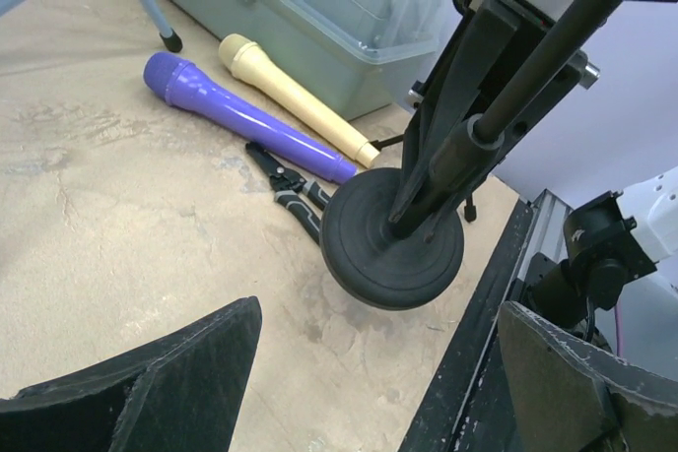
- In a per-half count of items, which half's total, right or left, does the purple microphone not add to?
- right
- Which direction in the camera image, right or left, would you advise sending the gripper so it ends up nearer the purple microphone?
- left
